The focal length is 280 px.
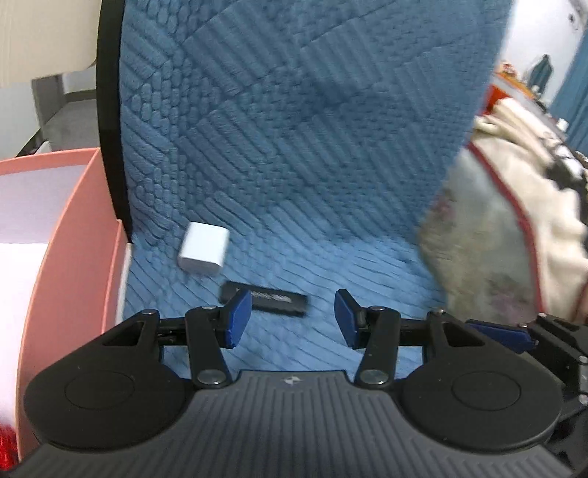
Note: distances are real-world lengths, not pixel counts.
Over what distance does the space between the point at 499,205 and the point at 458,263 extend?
0.09 meters

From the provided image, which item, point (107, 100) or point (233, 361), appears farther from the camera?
point (233, 361)

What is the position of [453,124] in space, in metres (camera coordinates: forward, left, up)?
(0.241, -0.169, 0.113)

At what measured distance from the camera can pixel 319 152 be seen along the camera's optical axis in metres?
0.25

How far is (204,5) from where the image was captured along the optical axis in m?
0.14

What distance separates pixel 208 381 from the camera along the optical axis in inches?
2.31

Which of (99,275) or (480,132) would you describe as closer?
(99,275)

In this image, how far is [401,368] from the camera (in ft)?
0.80

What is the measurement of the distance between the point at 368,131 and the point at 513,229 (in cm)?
19.5

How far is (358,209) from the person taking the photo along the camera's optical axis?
30.0cm

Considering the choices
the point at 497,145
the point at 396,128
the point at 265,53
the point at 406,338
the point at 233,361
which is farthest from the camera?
the point at 497,145

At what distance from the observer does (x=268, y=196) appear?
26.9cm

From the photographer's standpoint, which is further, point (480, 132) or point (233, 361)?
point (480, 132)

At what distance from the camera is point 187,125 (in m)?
0.20

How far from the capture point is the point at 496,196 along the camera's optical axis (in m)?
0.26

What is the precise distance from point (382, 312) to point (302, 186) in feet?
0.62

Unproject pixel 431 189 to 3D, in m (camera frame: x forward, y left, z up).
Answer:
(0.295, -0.163, 0.051)

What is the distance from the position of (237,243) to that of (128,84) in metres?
0.19

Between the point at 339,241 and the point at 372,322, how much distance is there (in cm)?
22.1

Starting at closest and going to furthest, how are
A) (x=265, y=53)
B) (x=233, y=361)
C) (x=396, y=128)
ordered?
(x=265, y=53), (x=233, y=361), (x=396, y=128)

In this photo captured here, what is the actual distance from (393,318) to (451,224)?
0.955ft

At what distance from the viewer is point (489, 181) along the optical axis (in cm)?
27.6

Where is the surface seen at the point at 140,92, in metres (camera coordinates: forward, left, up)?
(0.169, 0.118, 0.108)
